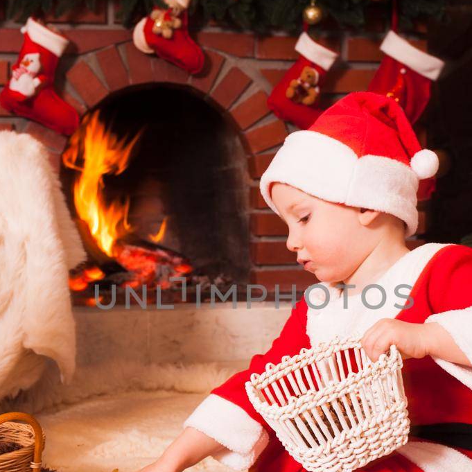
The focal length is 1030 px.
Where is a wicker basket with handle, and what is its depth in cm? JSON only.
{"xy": [334, 406], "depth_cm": 111.4}
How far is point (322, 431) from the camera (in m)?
1.152
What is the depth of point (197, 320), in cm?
230.1
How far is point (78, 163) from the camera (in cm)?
247.1
